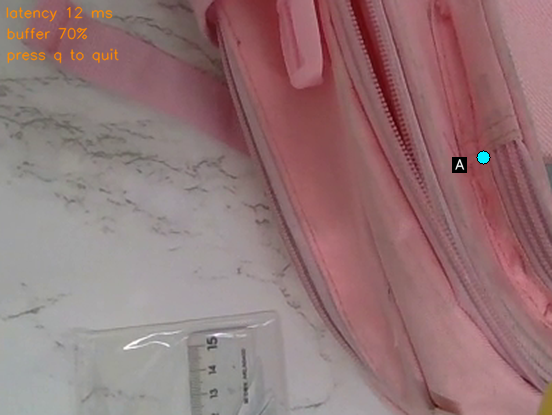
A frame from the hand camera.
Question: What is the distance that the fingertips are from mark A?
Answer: 0.122 m

